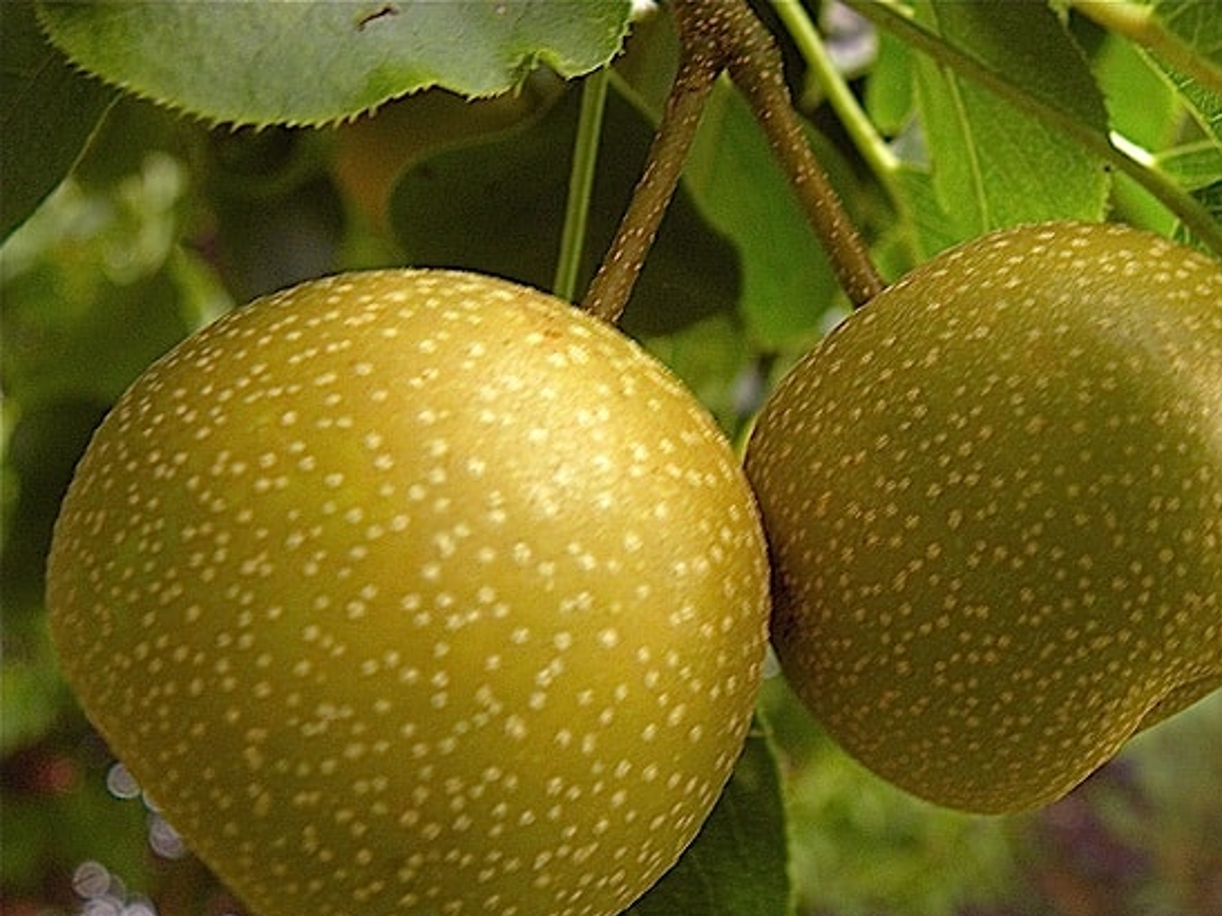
For the brown stem located at (655,179) versus the round yellow pear located at (418,613), the deeper object is the brown stem.
The longest side of the brown stem located at (655,179) is approximately 3.5 cm.
From the image, the width of the round yellow pear located at (418,613) is estimated at 7.3 cm.
